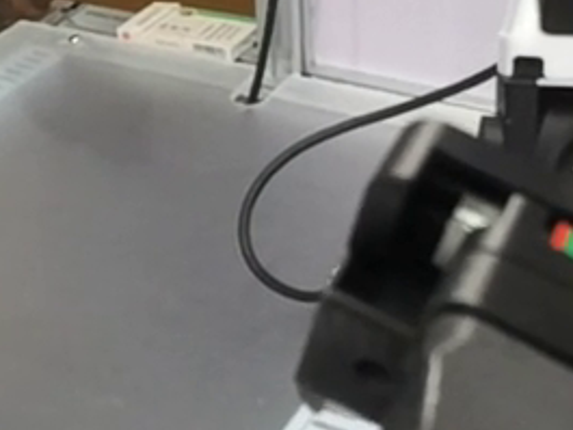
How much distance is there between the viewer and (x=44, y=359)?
525 millimetres

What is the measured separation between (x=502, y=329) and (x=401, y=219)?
2.5cm

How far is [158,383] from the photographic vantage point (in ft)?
1.669

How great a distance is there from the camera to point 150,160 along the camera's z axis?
2.207ft

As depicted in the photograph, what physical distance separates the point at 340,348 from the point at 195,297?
1.330 feet

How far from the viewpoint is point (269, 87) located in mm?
747

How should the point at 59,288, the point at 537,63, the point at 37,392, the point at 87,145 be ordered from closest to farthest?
the point at 537,63, the point at 37,392, the point at 59,288, the point at 87,145

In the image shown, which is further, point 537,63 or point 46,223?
point 46,223

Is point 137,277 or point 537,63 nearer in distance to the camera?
point 537,63

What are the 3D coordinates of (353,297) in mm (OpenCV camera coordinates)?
(9, 11, 154)

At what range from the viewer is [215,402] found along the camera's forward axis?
0.498 meters

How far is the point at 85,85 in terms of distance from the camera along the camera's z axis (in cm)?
75.9

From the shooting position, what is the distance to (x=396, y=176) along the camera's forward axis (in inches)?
5.66

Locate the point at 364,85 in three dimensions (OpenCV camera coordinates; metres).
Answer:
(0.053, -0.087, 0.744)

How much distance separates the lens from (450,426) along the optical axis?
12.7cm

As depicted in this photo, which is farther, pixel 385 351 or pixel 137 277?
pixel 137 277

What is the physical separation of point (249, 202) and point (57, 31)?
0.299 meters

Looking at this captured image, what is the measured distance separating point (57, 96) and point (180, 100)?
88mm

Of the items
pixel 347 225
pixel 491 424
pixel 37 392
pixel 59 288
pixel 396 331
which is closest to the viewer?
pixel 491 424

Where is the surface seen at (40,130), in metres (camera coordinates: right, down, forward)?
(-0.162, -0.055, 0.710)

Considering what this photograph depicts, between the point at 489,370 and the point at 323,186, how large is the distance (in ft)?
1.694

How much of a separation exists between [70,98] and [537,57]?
398 millimetres

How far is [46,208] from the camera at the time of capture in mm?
634
